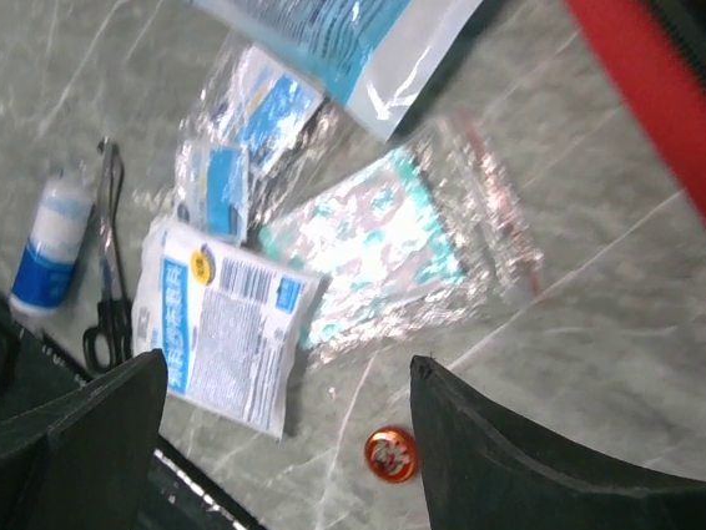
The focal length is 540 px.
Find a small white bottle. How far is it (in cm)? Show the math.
Pixel: (65, 205)
Endpoints: (31, 315), (77, 171)
Apparent size = √((77 − 31)² + (315 − 171)²) = 151 px
Physical size ≈ 9.5 cm
Depth = focal length × physical size ÷ apparent size = 540 × 9.5 ÷ 151 = 34.0 cm
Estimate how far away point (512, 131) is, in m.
0.226
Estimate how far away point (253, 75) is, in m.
0.274
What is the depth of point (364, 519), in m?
0.269
